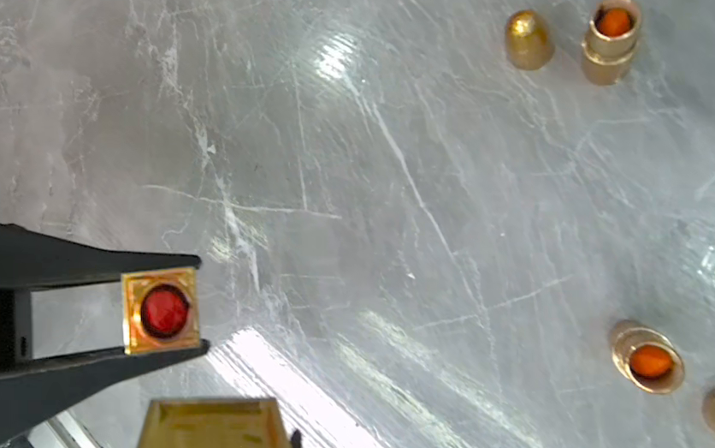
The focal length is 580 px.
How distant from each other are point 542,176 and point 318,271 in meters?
0.12

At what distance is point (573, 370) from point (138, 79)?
0.29 metres

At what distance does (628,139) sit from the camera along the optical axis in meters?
0.29

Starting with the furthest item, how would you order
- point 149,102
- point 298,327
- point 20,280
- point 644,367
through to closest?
point 149,102 → point 298,327 → point 644,367 → point 20,280

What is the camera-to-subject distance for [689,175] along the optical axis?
283mm

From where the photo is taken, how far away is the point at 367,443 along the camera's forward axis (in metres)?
0.32

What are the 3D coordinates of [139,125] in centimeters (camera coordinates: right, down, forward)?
(-14.8, -6.2, 36.5)

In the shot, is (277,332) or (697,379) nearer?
(697,379)

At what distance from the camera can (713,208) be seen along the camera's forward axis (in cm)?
28.0

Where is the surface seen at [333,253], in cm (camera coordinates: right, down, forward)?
(-1.6, 1.4, 32.3)

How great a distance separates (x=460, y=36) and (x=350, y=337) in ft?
0.51

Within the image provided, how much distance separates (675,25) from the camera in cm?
28.6

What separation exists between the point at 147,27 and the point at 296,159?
0.14 meters

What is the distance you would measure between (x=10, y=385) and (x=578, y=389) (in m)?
0.24

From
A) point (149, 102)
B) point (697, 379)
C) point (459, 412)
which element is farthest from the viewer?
point (149, 102)

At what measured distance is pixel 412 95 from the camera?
1.033ft

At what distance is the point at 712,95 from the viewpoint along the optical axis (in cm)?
28.2

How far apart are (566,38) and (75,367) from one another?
0.838 feet

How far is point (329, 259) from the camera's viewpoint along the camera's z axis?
32.4 centimetres

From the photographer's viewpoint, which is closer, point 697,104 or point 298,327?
point 697,104

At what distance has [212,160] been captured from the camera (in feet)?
1.14

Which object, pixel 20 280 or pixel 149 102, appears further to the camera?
pixel 149 102

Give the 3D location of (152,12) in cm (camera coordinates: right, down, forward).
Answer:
(-14.0, -13.6, 36.5)
